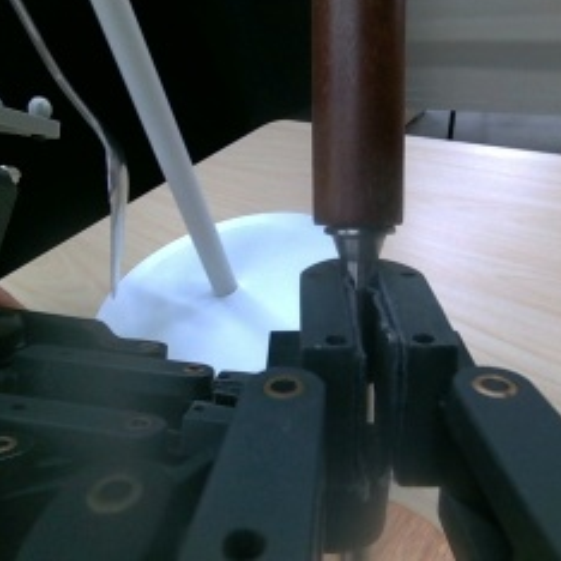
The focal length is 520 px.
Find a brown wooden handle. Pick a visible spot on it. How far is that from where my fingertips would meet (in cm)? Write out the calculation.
Where the fingertips would meet: pixel (352, 302), depth: about 11.2 cm
Brown wooden handle: pixel (356, 10), depth: about 9.0 cm
Ahead = object depth - fingertip depth = 9.0 - 11.2 = -2.2 cm
Right of the fingertips: about -0.1 cm
Down from the fingertips: about -5.2 cm
Total distance = sqrt(ahead^2 + right^2 + down^2) = sqrt((-2.2)^2 + (-0.1)^2 + (-5.2)^2) = 5.6 cm
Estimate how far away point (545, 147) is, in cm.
173.7
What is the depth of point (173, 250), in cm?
44.9
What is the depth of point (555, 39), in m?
1.308
